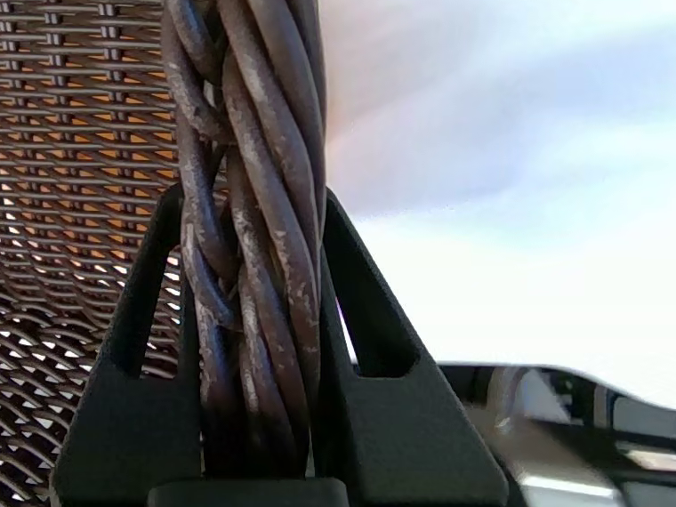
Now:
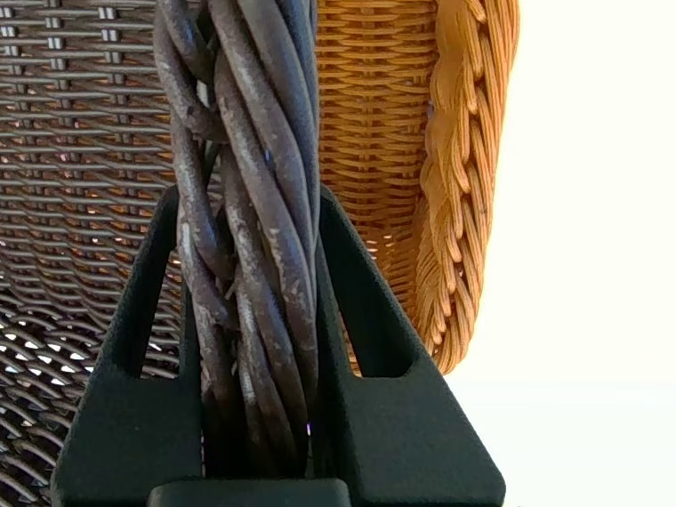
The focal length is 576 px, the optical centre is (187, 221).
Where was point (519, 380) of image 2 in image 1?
[475, 254]
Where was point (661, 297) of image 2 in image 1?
[544, 145]
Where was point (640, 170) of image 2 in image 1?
[487, 49]
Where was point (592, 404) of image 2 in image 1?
[536, 256]
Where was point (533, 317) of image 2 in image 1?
[463, 196]
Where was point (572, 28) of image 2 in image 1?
out of view
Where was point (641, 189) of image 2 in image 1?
[493, 64]
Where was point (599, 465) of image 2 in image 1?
[564, 311]
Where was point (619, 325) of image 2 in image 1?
[526, 180]
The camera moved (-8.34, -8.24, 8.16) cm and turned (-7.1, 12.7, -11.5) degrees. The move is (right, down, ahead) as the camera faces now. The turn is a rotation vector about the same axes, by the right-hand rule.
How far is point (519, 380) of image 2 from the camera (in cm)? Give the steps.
In image 1: (475, 254)
Lens distortion: small
Corrected for the turn = (475, 254) rotated by (7.1, -12.7, 11.5) degrees = (325, 223)
Shift in x = 325 − 519 = -194 px
Pixels from centre = 325 − 187 = 138 px
Depth = (focal length × move right − pixels from centre × move ahead) ÷ shift = (576 × (-8.34) − 138 × 8.16) ÷ (-194) = (-4803.84 − 1126.08) ÷ (-194) = -5929.92 ÷ (-194) = 30.6 cm
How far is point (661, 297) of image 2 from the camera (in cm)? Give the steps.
In image 1: (544, 145)
Lens distortion: small
Corrected for the turn = (544, 145) rotated by (7.1, -12.7, 11.5) degrees = (405, 138)
Shift in x = 405 − 661 = -256 px
Pixels from centre = 405 − 187 = 218 px
Depth = (focal length × move right − pixels from centre × move ahead) ÷ shift = (576 × (-8.34) − 218 × 8.16) ÷ (-256) = (-4803.84 − 1778.88) ÷ (-256) = -6582.72 ÷ (-256) = 25.7 cm
